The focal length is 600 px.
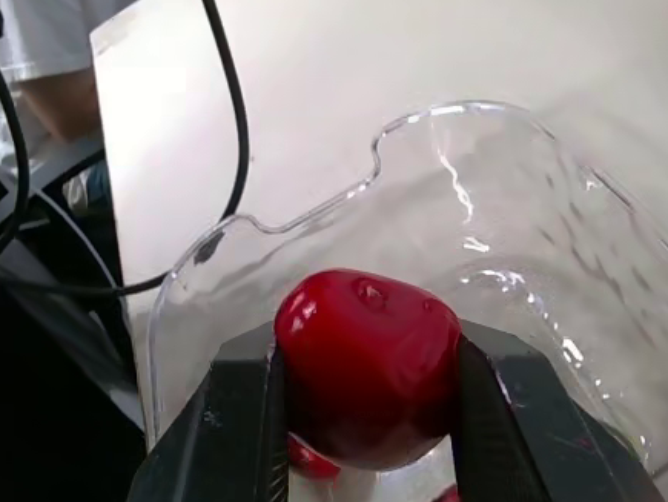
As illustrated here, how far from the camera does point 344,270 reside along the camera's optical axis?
0.089 m

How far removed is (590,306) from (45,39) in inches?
31.98

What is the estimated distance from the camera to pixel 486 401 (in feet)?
0.244

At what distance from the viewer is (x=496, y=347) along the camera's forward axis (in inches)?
3.11

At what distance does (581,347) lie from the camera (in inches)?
8.76

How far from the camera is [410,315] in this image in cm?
8.5

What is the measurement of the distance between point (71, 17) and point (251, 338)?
0.872m

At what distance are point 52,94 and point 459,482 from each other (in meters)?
0.886

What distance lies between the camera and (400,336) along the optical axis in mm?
82

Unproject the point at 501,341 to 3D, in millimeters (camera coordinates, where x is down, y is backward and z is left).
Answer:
(12, -82, -23)

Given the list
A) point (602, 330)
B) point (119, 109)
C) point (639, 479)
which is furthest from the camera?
point (119, 109)

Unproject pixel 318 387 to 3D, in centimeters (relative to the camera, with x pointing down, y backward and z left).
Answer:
(1.9, -8.1, 0.2)

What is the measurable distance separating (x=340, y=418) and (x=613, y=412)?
0.517 feet

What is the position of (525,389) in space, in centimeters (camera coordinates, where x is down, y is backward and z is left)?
(1.6, -7.0, -2.2)

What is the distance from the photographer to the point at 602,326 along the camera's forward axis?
0.724 ft

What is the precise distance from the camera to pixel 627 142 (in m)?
0.270

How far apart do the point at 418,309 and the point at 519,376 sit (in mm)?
19

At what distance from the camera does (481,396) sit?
76 millimetres

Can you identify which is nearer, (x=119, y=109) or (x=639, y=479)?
(x=639, y=479)

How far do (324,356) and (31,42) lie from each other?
2.862 feet

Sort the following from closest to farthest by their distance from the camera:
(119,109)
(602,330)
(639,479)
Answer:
(639,479), (602,330), (119,109)
